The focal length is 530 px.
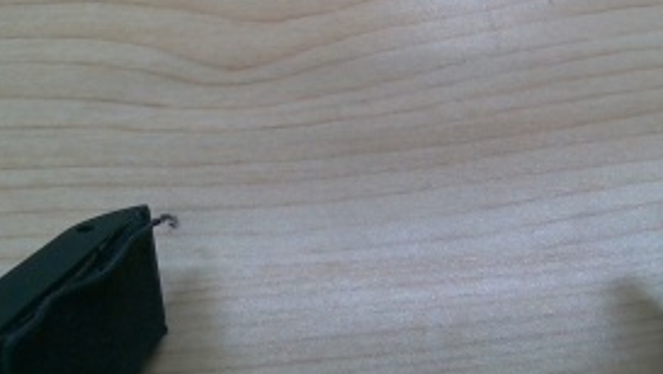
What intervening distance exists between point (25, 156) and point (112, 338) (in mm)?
64

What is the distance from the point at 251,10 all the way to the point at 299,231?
0.060 m

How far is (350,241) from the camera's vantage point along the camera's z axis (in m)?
0.103

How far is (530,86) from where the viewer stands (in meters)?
0.117

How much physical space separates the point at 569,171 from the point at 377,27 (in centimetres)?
5.6

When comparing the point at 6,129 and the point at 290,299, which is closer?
the point at 290,299

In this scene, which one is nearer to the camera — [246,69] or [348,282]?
[348,282]

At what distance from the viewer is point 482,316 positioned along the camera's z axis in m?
0.094

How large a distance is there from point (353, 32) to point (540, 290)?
7.3 cm

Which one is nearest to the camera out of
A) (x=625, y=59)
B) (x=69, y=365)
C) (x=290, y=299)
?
(x=69, y=365)

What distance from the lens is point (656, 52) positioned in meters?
0.119

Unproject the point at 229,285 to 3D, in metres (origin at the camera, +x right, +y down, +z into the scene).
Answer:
(-0.019, 0.019, 0.101)

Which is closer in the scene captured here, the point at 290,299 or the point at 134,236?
the point at 134,236

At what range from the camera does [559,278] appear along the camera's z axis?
0.316 ft

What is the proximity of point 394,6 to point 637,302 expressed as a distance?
0.086 metres

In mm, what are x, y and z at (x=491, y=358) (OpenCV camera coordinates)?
(29, 31, 91)

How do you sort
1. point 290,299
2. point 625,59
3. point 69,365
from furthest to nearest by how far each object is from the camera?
point 625,59
point 290,299
point 69,365

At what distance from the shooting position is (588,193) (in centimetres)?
10.4

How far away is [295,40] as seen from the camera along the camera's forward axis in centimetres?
12.8

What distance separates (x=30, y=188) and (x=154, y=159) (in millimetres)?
26

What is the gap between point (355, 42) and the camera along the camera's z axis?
0.126m

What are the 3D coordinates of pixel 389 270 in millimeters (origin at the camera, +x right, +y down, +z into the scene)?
(11, 16, 100)

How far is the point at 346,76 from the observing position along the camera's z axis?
0.122 metres
